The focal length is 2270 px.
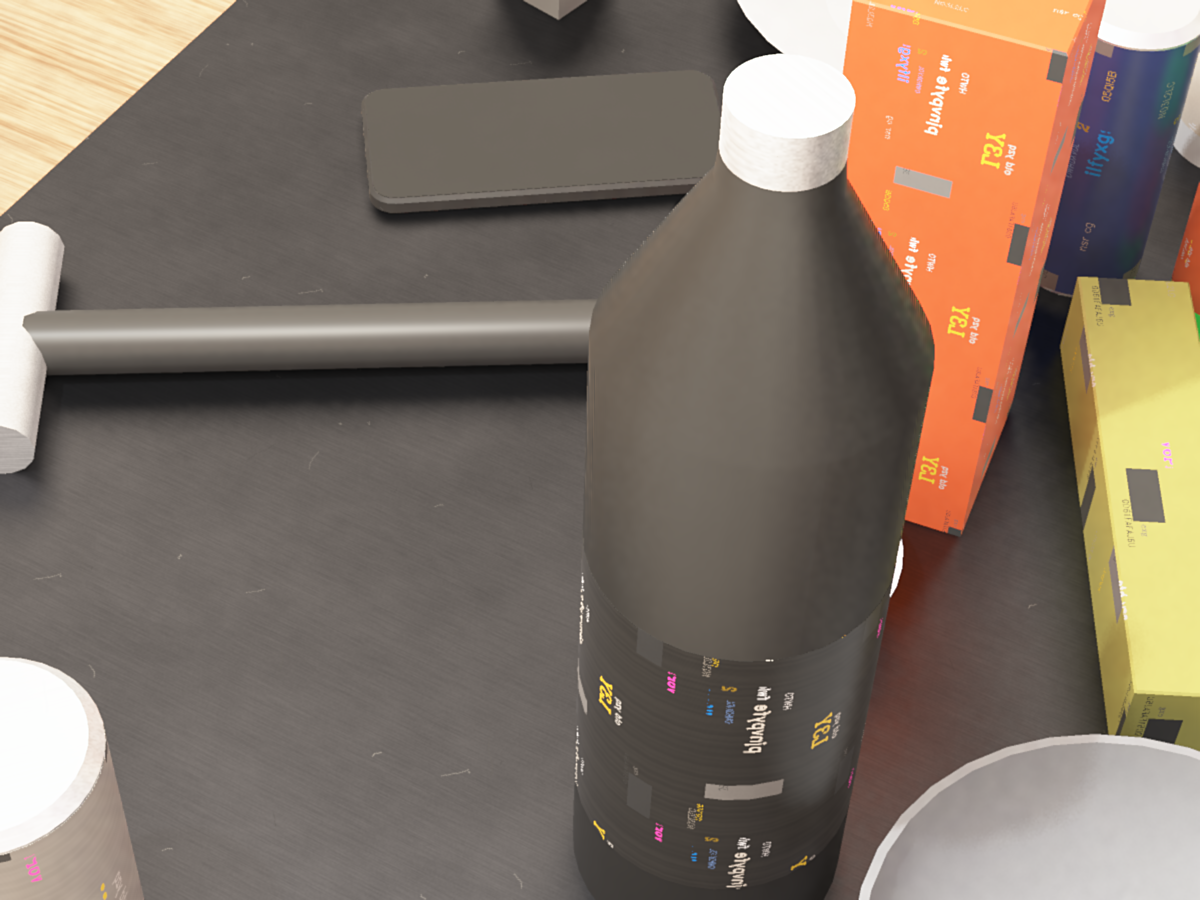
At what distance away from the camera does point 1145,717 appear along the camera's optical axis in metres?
0.754

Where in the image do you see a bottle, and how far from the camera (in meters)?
(742, 510), 0.559 meters

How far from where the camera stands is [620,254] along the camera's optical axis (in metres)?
0.936

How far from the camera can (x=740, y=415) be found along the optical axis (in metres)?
0.543

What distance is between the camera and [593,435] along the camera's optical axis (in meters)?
0.585

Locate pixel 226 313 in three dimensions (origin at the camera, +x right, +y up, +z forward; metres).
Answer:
(-0.143, 0.052, 0.871)

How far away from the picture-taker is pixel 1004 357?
30.80 inches

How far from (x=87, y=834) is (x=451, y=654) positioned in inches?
7.78

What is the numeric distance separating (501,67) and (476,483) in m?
0.248

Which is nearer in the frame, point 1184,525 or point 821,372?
point 821,372

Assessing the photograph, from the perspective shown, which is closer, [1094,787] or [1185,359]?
[1094,787]

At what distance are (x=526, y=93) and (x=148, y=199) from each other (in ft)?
0.558

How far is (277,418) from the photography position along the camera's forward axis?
869 millimetres

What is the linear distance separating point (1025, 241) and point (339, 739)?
0.927ft

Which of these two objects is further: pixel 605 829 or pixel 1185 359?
pixel 1185 359

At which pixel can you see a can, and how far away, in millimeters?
[1123, 140], 859 millimeters

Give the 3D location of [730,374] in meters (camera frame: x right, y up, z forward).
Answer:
(0.031, 0.018, 0.540)

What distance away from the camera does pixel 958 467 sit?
81.2cm

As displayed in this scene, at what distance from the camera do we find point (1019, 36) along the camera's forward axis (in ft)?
2.224
